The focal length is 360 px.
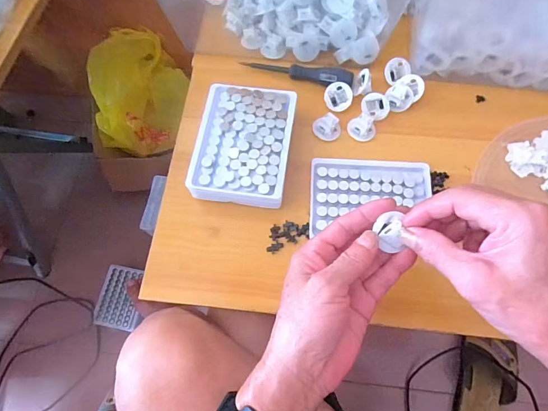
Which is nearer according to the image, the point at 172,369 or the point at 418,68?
the point at 172,369

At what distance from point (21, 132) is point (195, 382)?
797 mm

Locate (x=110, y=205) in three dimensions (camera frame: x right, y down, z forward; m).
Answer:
(-0.464, 0.001, 1.006)

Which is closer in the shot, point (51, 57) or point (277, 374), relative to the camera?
point (277, 374)

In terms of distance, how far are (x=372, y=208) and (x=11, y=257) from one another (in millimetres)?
814

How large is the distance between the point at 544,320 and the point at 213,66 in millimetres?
408

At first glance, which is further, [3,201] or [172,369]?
[3,201]

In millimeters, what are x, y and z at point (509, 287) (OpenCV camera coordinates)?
(141, 49, 214)

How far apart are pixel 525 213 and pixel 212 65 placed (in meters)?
0.369

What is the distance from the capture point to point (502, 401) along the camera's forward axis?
2.337ft

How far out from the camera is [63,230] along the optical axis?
2.883ft

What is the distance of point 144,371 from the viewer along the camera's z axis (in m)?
0.274

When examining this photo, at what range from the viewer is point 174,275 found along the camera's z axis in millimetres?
363

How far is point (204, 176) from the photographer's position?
35.8cm

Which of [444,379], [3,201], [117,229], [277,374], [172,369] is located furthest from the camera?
[117,229]

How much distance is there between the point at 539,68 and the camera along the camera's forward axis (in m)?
0.392

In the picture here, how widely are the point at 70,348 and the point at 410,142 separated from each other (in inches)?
34.14

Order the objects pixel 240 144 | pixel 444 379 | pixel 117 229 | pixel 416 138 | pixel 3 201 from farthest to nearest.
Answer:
pixel 117 229, pixel 444 379, pixel 3 201, pixel 416 138, pixel 240 144

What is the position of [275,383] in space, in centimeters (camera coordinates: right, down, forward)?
(0.1, 12.2, 24.4)

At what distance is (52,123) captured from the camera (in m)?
0.975

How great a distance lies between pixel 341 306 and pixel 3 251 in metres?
0.804

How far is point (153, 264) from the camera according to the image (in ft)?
1.200

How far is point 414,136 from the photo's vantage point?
413 mm
